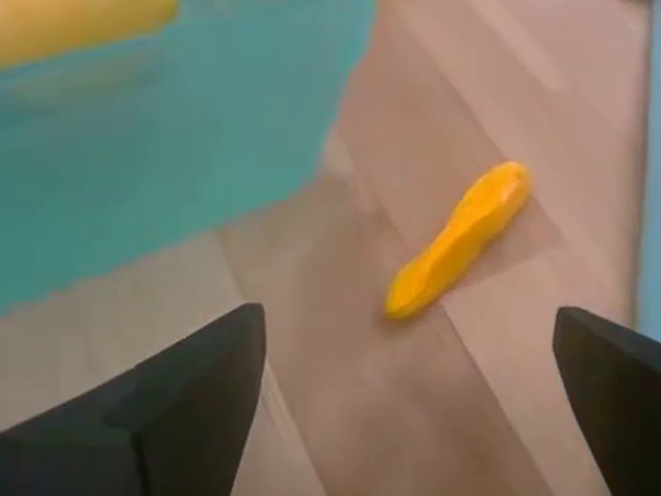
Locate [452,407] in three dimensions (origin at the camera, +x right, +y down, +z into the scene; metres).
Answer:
(0.031, 0.040, 0.126)

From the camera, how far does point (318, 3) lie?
9.7cm

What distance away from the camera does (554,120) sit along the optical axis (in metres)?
0.188

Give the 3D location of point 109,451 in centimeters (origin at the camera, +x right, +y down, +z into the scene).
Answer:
(-2.3, 2.2, 5.5)

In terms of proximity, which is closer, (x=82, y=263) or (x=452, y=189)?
(x=82, y=263)

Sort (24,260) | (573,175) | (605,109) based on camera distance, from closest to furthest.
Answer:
(24,260) < (573,175) < (605,109)

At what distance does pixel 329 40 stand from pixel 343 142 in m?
0.064

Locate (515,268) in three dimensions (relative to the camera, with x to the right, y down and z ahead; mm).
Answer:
(55, 6, 150)

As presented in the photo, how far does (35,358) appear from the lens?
0.124m

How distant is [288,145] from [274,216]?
2.8 cm

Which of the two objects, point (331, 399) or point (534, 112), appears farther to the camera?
point (534, 112)

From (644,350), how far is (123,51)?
0.316 ft

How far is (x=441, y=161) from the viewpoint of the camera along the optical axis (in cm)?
17.1

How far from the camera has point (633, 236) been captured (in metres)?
0.160

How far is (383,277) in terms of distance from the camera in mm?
144

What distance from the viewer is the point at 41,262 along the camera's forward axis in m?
0.118

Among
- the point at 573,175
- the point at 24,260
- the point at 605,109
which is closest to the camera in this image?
the point at 24,260

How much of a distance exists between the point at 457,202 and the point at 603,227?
4.9 cm

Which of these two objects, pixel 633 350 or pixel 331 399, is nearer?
pixel 633 350

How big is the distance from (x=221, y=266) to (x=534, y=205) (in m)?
0.101

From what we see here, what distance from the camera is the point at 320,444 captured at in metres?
0.119

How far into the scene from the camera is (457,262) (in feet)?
0.467

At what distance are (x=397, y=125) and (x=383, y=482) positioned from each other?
0.379 feet
